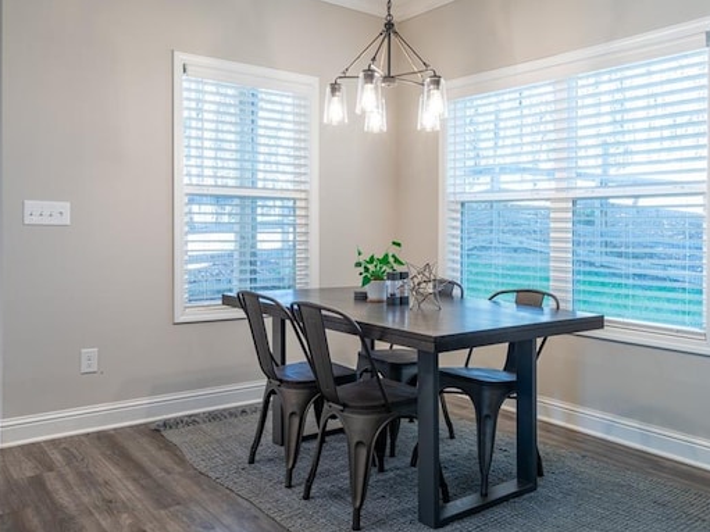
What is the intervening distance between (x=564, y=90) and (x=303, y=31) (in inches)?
71.2

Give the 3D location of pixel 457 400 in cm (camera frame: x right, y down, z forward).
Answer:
(68, 88, 421)

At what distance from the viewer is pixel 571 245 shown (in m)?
3.61

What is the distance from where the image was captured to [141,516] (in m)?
2.54

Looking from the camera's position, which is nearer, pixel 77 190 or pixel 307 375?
pixel 307 375

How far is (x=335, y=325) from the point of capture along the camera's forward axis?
2.54m

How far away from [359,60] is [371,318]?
8.79 ft

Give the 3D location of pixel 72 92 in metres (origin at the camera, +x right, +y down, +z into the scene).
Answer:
(-1.50, -0.93, 3.52)

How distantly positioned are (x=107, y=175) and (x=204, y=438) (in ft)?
5.03

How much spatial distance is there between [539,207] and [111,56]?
2578 millimetres

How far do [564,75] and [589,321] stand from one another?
167 centimetres

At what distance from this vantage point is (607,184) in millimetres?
3398

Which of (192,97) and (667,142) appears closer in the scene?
(667,142)

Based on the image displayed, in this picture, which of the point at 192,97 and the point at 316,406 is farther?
the point at 192,97

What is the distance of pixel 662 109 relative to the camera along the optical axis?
10.2 feet

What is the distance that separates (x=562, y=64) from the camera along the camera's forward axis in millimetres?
3595

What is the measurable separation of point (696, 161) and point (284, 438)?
236 centimetres

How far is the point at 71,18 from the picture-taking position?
11.5 feet

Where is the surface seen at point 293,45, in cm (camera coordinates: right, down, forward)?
(-40, -147, 432)

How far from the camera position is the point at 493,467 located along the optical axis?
9.74 feet

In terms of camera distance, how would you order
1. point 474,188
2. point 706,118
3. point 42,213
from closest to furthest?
1. point 706,118
2. point 42,213
3. point 474,188

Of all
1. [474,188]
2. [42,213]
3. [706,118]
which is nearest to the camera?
[706,118]

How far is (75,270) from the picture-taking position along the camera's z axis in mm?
3560
